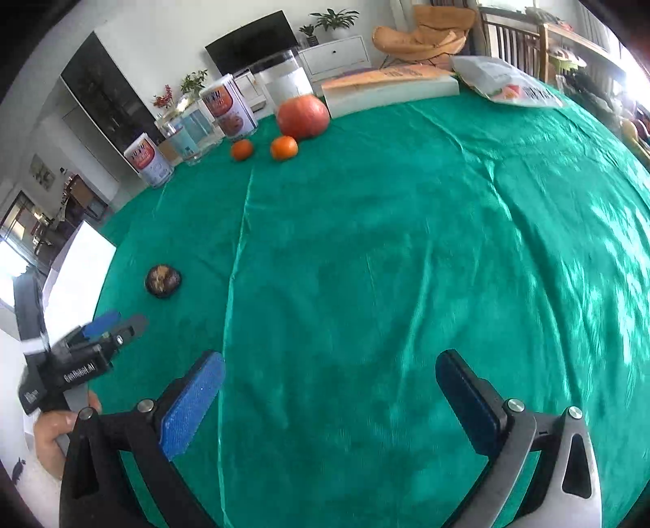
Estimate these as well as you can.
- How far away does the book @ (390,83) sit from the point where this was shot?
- Somewhere near 0.267m.
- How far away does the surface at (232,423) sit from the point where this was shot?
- Somewhere near 0.143m.
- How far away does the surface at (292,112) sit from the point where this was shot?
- Somewhere near 0.255m.
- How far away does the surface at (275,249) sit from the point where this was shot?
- Somewhere near 0.206m.
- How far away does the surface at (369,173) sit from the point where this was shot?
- Somewhere near 0.218m.
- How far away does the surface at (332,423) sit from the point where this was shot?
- Somewhere near 0.127m.
